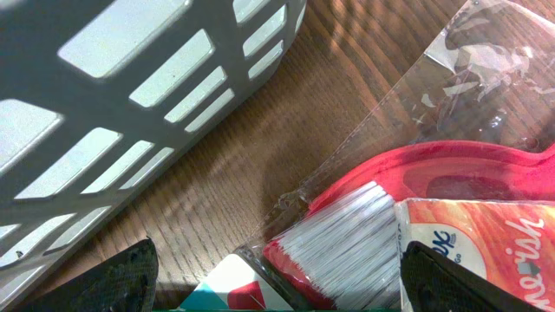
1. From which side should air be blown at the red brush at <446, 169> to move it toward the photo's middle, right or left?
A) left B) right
B
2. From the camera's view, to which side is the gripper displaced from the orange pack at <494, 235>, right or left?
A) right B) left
B
